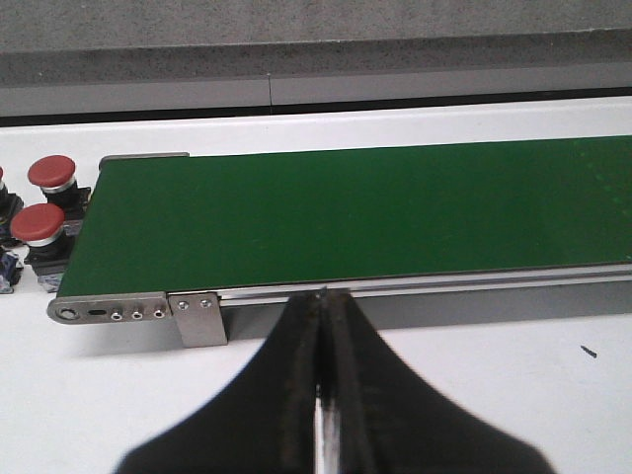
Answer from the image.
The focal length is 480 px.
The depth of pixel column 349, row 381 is 8 cm.
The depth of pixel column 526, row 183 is 42 cm.
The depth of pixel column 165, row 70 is 55 cm.
